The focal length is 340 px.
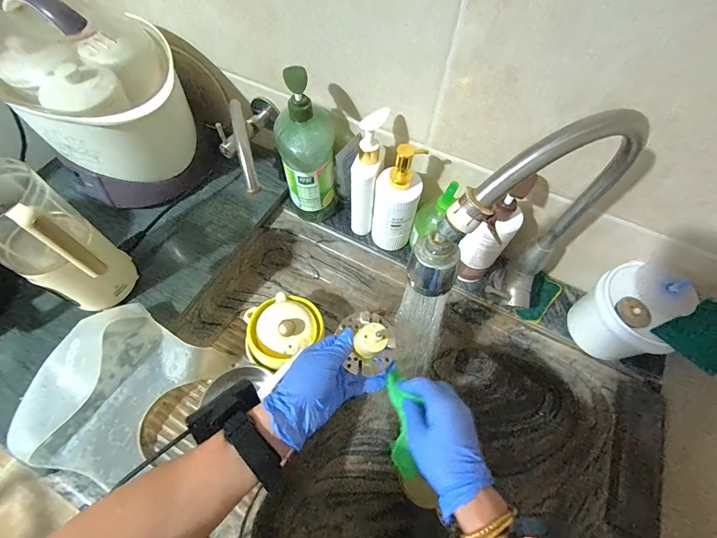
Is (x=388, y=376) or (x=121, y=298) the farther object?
(x=121, y=298)

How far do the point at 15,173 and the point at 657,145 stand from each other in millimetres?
786

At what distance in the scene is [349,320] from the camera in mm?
418

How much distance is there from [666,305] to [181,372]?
28.03 inches

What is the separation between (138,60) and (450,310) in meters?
0.670

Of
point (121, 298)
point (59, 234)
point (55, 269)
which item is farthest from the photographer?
point (121, 298)

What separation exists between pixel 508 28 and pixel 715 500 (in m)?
0.591

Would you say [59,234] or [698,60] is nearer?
[698,60]

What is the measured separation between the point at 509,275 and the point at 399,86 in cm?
34.0

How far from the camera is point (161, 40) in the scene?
55.5 cm

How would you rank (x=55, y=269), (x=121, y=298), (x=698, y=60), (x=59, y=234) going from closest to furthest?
1. (x=698, y=60)
2. (x=59, y=234)
3. (x=55, y=269)
4. (x=121, y=298)

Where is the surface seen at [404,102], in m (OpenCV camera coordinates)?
(0.069, -0.247, 0.505)

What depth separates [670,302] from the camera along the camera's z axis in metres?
0.474

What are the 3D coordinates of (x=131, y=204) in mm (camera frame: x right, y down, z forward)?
(-427, -122, 643)

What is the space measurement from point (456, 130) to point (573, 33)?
0.569 feet

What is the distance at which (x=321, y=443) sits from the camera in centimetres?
65.5

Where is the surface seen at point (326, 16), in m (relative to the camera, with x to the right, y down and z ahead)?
(-0.042, -0.341, 0.462)

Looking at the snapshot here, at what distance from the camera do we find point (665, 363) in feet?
1.833

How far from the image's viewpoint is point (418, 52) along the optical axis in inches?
17.21

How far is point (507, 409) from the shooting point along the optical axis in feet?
2.330

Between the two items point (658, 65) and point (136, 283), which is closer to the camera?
point (658, 65)

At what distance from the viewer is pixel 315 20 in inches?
18.71

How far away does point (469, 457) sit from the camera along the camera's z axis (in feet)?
1.006
